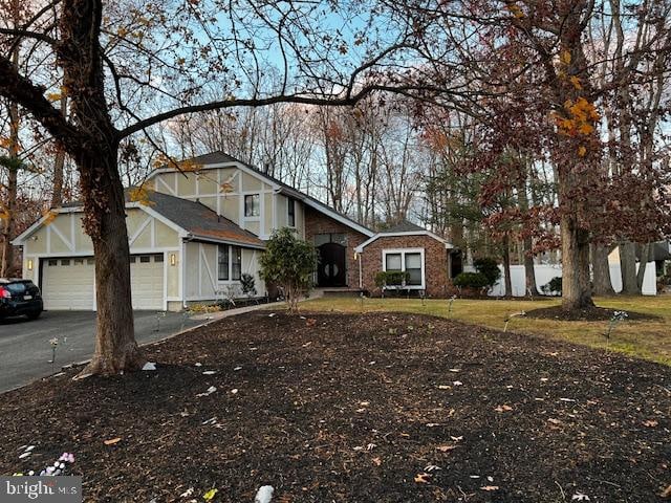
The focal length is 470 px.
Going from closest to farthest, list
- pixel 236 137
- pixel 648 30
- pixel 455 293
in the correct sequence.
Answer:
pixel 648 30
pixel 455 293
pixel 236 137

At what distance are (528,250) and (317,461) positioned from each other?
16.7m

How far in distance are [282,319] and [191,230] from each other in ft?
24.4

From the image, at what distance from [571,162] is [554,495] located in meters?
4.01

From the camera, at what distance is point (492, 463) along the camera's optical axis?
2.94m

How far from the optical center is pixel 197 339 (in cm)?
791

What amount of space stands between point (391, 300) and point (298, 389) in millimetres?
12689

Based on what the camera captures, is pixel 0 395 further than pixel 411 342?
No

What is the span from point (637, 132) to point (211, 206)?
17.8 m

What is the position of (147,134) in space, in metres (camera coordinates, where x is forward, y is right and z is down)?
(6.59, -2.64, -1.64)

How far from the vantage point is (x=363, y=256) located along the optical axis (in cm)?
2072

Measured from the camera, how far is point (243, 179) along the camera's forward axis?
20.4 meters

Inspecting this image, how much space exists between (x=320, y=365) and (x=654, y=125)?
8879 mm

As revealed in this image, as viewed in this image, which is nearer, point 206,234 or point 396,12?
point 396,12

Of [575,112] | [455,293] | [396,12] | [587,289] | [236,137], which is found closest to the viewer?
[575,112]

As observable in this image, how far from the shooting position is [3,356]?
26.8 feet

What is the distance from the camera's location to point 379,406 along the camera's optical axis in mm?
4066

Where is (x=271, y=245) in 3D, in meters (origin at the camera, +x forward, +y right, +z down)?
(10.26, -1.41, -0.13)

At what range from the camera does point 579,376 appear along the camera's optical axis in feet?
15.6

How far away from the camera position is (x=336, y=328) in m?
7.79

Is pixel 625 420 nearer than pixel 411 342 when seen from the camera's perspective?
Yes

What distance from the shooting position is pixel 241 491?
2721mm

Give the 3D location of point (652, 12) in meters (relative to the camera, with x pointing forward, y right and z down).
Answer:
(5.65, 3.81, -2.88)
